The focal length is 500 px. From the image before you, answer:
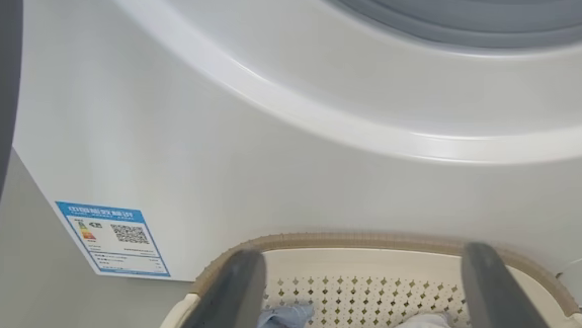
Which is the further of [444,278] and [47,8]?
[444,278]

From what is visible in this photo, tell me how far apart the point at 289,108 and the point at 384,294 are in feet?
0.636

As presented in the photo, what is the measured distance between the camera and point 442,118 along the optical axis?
0.319 metres

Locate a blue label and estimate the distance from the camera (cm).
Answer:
(113, 238), 44.2 cm

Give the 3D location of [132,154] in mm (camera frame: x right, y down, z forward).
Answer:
(-106, -6, 360)

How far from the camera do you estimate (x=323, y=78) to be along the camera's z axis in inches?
12.21

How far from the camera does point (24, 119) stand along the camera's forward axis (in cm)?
35.0

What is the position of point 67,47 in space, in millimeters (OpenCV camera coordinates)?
(-121, -64, 298)

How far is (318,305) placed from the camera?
1.425 ft

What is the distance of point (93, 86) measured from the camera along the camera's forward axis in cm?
31.8

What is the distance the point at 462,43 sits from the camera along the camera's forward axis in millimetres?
281

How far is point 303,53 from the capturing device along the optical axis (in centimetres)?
30.0

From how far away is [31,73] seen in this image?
1.038ft

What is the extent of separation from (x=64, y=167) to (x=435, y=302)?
307 mm

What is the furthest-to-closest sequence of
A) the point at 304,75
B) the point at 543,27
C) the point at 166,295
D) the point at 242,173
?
the point at 166,295, the point at 242,173, the point at 304,75, the point at 543,27

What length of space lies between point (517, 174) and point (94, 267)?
376mm

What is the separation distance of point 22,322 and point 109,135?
9.68 inches

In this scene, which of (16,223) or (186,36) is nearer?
(186,36)
